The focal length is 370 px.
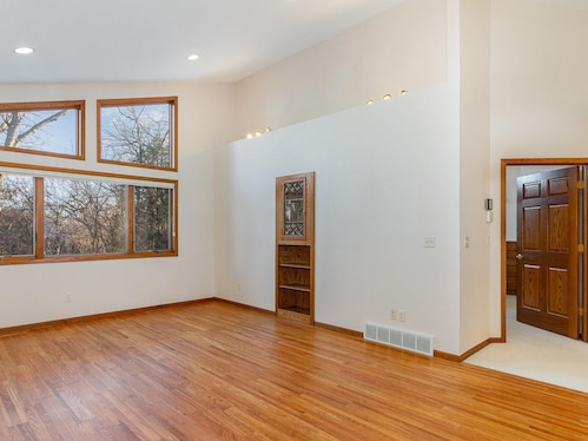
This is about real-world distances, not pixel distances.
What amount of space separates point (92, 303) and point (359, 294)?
367 cm

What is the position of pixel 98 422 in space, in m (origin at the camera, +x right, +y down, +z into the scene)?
(-1.29, 1.33, 2.31)

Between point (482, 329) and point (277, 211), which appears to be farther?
point (277, 211)

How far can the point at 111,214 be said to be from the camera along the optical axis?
532cm

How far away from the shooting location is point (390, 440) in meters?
2.22

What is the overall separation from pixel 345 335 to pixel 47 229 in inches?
160

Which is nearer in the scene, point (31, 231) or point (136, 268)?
point (31, 231)

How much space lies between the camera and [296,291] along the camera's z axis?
561cm

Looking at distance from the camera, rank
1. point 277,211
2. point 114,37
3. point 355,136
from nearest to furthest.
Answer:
point 114,37 → point 355,136 → point 277,211

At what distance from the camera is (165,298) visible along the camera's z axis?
5817 millimetres

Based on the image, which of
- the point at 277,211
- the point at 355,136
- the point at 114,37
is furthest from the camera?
the point at 277,211

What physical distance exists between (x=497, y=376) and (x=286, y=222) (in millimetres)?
3024

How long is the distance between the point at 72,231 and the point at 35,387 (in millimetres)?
2619

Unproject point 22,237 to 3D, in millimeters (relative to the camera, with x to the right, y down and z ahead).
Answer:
(-3454, 219, 4494)

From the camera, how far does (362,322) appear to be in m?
4.33

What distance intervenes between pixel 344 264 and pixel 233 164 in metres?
2.69

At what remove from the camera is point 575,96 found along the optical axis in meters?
4.33

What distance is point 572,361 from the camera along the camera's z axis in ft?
12.2

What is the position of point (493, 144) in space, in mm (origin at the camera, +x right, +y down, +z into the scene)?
(2220, -846, 4360)

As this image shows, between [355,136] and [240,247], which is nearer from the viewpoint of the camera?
[355,136]

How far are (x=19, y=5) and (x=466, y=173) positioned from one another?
413 cm

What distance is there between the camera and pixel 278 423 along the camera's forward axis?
2.36m

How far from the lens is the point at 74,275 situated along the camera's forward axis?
4.86 metres
